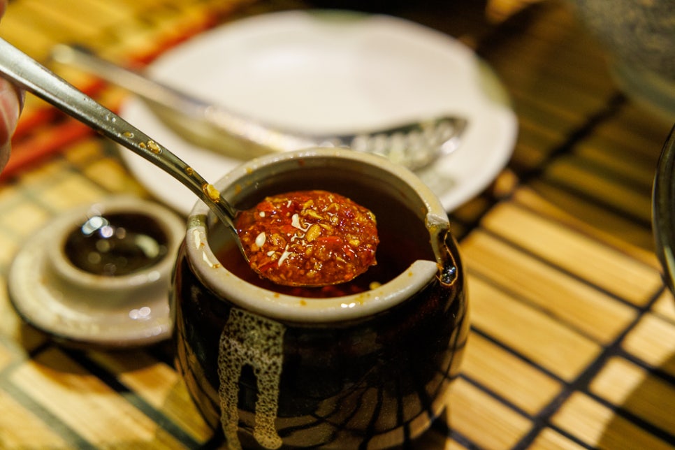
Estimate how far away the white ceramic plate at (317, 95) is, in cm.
55.7
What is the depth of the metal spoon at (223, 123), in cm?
48.6
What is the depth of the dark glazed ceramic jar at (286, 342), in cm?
33.5
